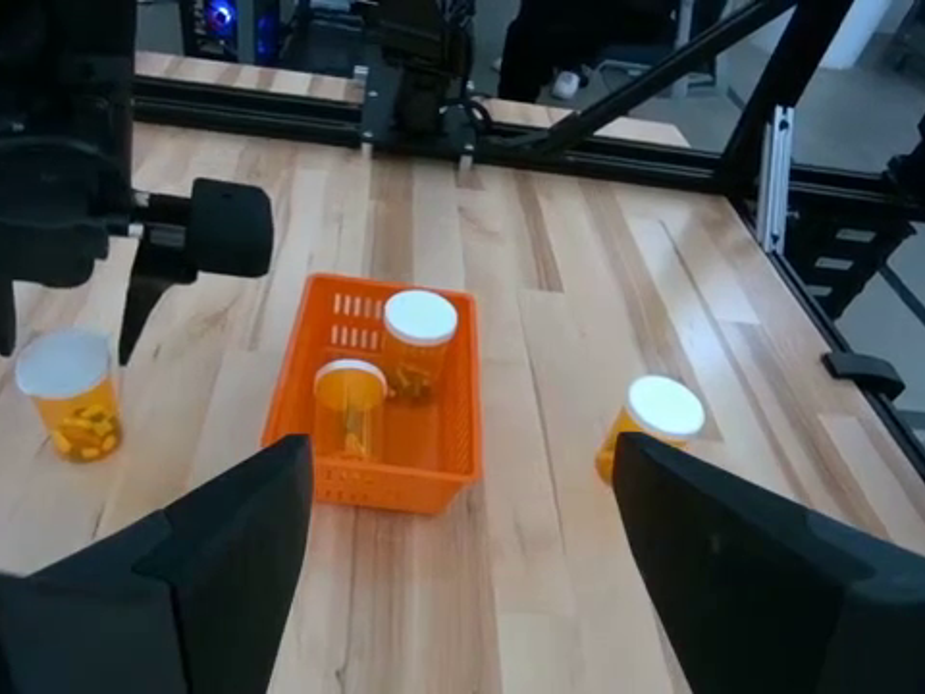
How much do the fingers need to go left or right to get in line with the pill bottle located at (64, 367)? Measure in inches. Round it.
Left: 7 in.

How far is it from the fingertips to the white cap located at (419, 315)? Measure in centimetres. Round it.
28 cm.

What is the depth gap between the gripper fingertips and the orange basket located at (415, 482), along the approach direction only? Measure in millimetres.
187 mm.

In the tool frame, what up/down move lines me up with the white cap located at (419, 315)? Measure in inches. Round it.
Down: 2 in.

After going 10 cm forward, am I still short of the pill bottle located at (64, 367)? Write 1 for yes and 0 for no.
1

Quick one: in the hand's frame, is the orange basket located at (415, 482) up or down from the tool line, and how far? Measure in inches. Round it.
Down: 5 in.

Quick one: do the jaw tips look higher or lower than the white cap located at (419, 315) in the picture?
Lower.

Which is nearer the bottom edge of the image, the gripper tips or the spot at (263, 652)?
The spot at (263, 652).

